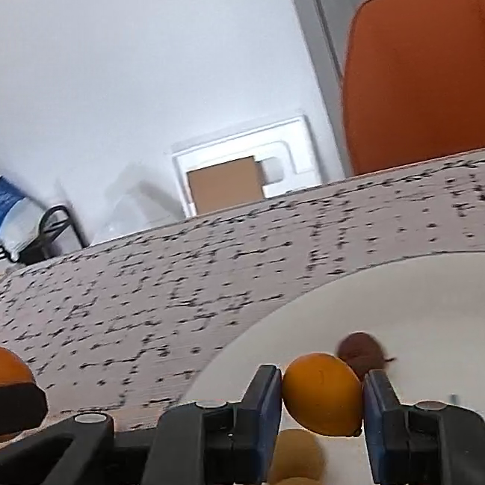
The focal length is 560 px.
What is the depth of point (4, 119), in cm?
176.3
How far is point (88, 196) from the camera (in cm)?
188.6
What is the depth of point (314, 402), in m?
0.12
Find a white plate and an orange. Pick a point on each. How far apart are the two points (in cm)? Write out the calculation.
White plate: at (478, 328), depth ≈ 25.6 cm
Orange: at (320, 388), depth ≈ 12.4 cm
Difference in the image plane ≈ 7.4 cm
Depth difference = 25.6 − 12.4 = 13.2 cm
Total distance = √(difference in the image plane² + depth difference²) = √(7.4² + 13.2²) = 15.1 cm
